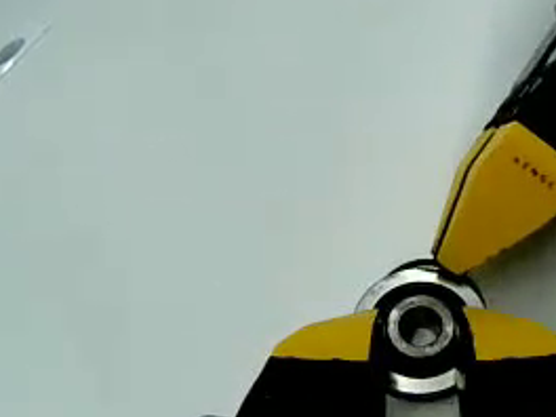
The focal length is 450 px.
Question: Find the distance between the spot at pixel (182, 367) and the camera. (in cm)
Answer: 15.9 centimeters

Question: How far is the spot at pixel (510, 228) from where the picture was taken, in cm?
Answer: 11.0 centimeters

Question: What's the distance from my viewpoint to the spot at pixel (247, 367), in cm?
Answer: 15.3 centimeters

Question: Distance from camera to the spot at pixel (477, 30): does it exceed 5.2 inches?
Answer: Yes

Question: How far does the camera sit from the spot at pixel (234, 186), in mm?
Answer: 199 millimeters

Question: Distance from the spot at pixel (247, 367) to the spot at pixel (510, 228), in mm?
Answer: 100 millimeters

